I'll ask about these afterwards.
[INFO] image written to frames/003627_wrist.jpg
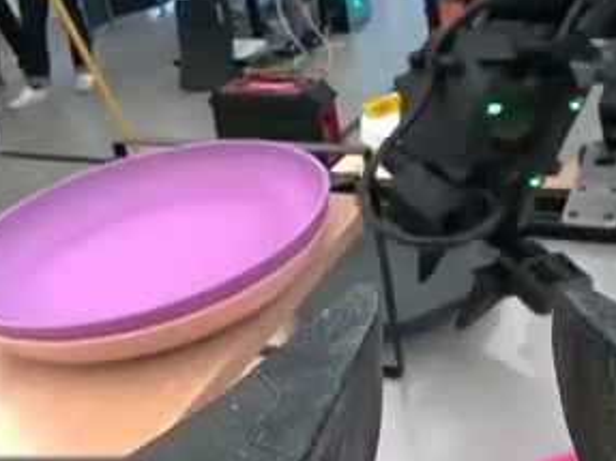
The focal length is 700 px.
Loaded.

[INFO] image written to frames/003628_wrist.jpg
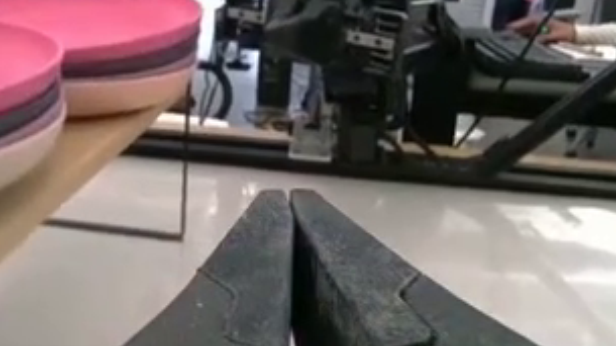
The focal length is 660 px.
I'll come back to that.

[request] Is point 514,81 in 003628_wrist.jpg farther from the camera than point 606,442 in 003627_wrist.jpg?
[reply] yes
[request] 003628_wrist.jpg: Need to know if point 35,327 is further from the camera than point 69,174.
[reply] yes
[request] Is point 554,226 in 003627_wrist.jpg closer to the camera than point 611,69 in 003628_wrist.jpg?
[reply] yes
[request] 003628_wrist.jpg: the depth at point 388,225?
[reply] about 64.5 centimetres
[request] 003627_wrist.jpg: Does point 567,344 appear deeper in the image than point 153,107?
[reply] no
